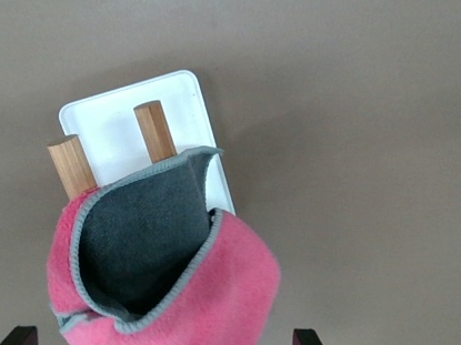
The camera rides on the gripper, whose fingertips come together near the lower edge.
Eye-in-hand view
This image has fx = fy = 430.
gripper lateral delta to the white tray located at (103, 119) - Left: 5.8 cm.
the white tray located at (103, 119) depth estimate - 32.2 cm.
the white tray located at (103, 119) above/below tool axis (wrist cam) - Up: 8.9 cm.
